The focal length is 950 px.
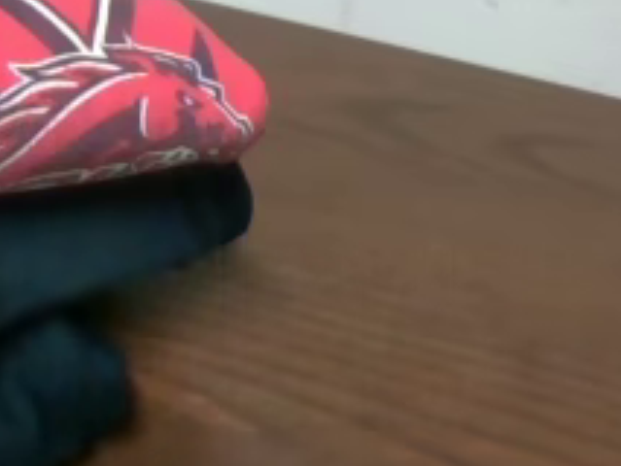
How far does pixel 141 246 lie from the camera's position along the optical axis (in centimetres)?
28.5

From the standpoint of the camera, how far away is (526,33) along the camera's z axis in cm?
58.7

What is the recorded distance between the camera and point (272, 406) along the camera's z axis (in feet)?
1.11

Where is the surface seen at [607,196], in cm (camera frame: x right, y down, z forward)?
(16.1, -2.0, 49.7)

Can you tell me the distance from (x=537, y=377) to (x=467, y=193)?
132 mm

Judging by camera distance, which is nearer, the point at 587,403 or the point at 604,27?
the point at 587,403

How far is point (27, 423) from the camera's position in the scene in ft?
0.86

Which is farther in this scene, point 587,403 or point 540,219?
point 540,219

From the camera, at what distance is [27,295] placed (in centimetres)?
25.2

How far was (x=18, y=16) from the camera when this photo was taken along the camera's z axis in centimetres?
22.5

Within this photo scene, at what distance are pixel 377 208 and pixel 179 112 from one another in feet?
0.71

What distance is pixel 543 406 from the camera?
1.170 ft

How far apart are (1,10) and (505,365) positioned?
235mm

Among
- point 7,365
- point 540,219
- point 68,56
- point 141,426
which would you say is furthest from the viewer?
point 540,219

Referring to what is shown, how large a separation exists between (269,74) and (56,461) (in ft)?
1.02

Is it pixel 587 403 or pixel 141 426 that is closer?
pixel 141 426

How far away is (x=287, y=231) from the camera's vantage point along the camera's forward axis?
0.42 metres

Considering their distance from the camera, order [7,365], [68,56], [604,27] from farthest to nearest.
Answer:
[604,27], [7,365], [68,56]

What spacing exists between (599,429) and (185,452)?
0.503 ft

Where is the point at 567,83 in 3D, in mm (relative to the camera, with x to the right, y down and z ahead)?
(167, -97, 599)

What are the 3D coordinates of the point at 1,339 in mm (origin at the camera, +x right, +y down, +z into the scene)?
(-80, 28, 259)

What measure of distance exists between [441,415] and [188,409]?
91mm

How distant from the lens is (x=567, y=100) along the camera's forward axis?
23.06 inches
